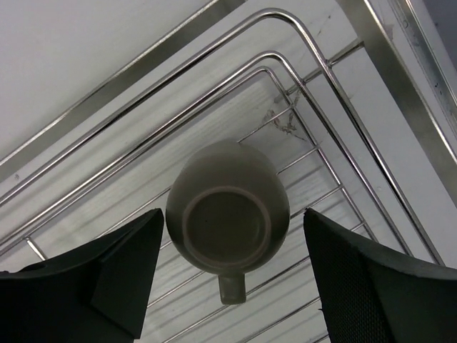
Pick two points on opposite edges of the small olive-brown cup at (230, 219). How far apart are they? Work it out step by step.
True span: about 5.8 cm
Opposite edges: (174, 182), (277, 251)
Span in pixels = sqrt((277 - 174)^2 + (251 - 182)^2) = 124 px
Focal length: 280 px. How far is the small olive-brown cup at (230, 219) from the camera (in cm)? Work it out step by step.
Depth = focal length * true span / span in pixels = 280 * 5.8 / 124 = 13.1 cm
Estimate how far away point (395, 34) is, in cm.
18.3
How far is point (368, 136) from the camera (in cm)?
19.4
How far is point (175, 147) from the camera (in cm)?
19.9
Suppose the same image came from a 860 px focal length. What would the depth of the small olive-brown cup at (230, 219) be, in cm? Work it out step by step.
Depth = focal length * true span / span in pixels = 860 * 5.8 / 124 = 40.2 cm
